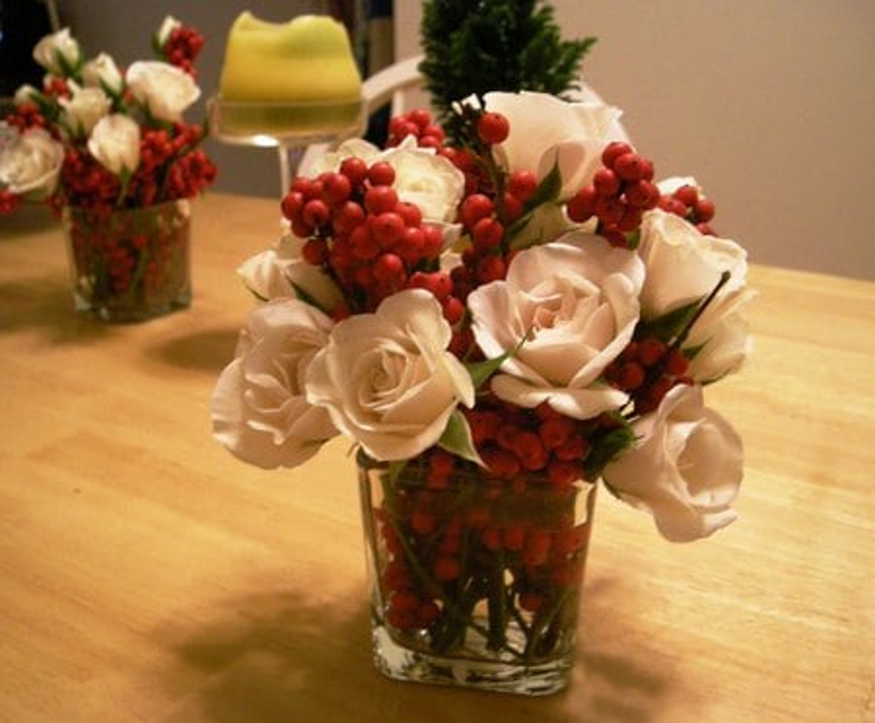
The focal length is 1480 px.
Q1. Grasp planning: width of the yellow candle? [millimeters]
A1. 91 mm.

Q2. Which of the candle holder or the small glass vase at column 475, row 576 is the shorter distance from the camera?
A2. The small glass vase.

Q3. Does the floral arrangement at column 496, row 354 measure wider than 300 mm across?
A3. No.

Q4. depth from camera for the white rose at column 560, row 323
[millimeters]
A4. 509 mm.

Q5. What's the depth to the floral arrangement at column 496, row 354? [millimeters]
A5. 503 mm.

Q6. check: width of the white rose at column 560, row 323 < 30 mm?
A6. No.

